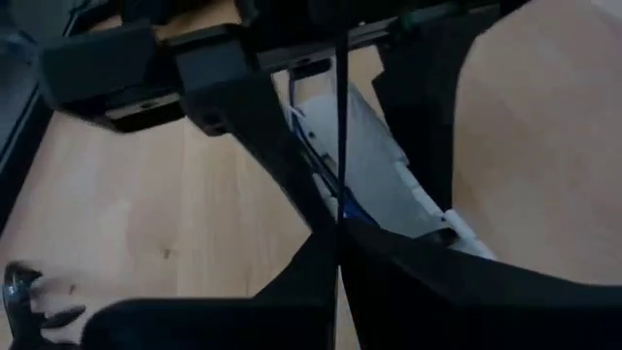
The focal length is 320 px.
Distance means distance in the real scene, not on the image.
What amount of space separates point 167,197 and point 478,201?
0.658 ft

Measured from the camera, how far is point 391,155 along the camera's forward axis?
162 millimetres

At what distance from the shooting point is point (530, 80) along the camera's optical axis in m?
0.189

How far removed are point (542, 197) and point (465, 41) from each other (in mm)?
89

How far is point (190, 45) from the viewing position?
9.9 centimetres

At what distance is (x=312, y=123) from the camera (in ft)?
0.721

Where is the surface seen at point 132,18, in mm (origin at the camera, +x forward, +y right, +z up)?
(374, -216, 190)

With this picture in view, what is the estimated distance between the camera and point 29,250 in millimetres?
240

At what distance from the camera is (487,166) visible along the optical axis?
168mm

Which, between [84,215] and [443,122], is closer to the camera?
[443,122]

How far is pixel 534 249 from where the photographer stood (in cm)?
14.0

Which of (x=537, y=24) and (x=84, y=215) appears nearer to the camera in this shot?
(x=537, y=24)

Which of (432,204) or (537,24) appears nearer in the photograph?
(432,204)

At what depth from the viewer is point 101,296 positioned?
0.646 feet

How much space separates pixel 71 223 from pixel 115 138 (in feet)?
0.274

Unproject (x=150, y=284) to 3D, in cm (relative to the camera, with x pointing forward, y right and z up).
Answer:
(19.0, -9.9, -6.5)

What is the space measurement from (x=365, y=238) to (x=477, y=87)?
0.551ft

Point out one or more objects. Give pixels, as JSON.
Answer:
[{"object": "thin black zip tie", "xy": [341, 117]}]
